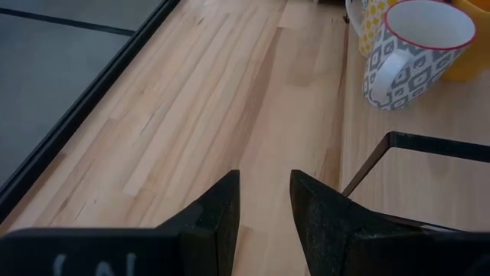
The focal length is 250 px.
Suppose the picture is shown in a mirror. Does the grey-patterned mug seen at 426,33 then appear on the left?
Yes
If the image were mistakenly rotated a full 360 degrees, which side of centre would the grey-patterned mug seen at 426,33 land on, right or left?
Right
